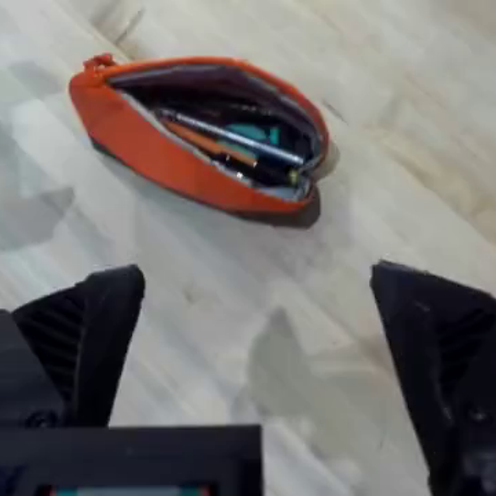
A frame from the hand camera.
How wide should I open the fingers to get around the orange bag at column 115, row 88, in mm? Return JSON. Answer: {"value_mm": 113}
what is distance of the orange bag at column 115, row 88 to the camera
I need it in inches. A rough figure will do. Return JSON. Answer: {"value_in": 15}
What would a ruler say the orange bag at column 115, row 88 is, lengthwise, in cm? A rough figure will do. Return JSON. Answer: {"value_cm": 22}
